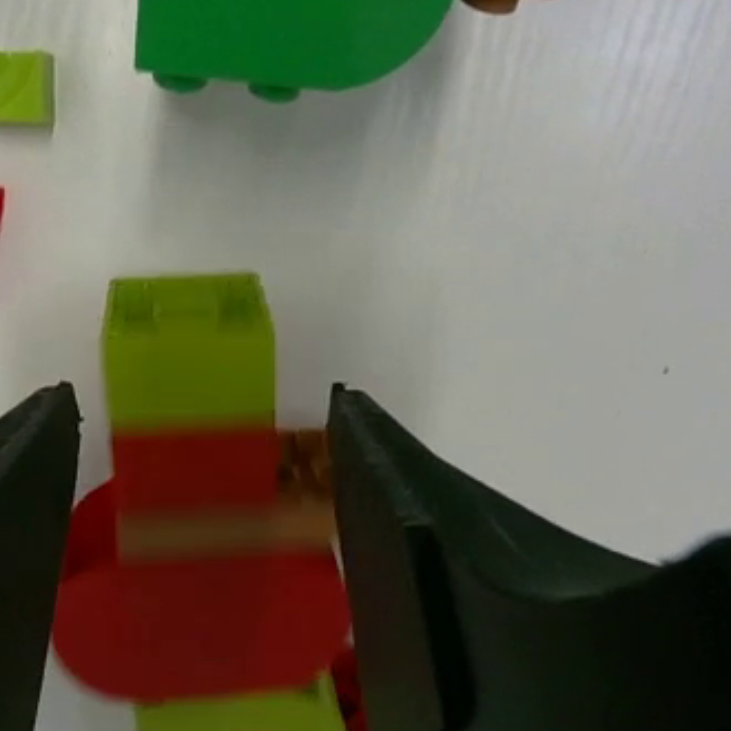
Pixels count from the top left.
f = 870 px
**If a banner gradually covered the image from the top down, which of the yellow-green brick at [262, 725] or the green curved brick at [278, 27] would be hidden first?**
The green curved brick.

**Sorting objects by depth in ascending order, with depth measured from the camera, which comes first, the yellow-green brick at [262, 725] or the green curved brick at [278, 27]?**
The green curved brick.

